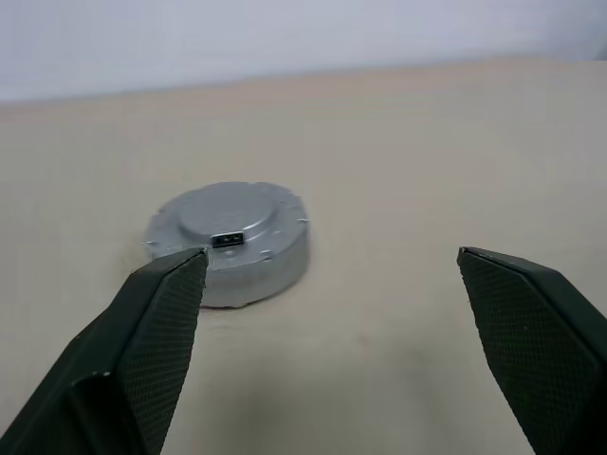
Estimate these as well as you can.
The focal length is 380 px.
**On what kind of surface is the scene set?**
The scene is set on a plain, smooth beige surface.

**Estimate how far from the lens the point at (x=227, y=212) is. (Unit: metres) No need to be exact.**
about 0.20 m

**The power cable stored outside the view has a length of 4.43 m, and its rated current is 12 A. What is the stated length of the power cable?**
4.43 m

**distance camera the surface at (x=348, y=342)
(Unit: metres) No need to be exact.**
about 0.17 m

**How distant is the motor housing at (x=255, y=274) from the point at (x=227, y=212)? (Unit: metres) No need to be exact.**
about 0.04 m

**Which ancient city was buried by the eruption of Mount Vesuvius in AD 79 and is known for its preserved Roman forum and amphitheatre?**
The city was Pompeii.

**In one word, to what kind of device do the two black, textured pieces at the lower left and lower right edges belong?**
Gripper

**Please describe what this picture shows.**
A round, grey, metallic-looking housing with a small dark connector rests on a plain beige surface, with two black gripper fingers in the foreground.

